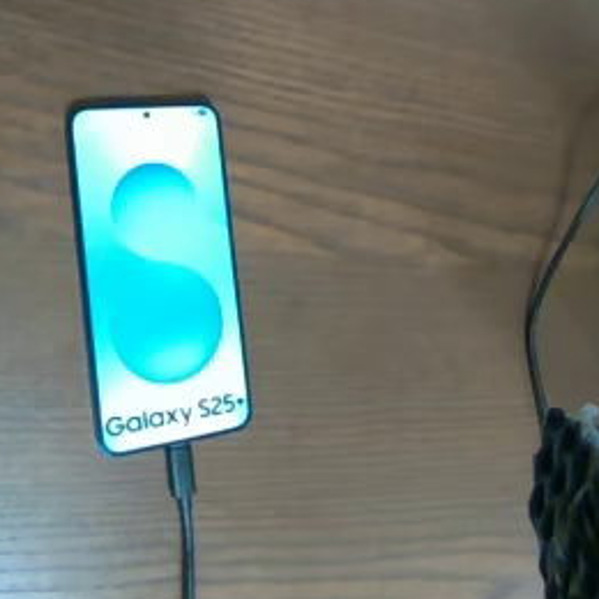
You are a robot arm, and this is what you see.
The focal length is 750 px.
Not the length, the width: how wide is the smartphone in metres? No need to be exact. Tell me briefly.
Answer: 0.07 metres or so.
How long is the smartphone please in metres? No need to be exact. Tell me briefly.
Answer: Somewhere around 0.16 metres.
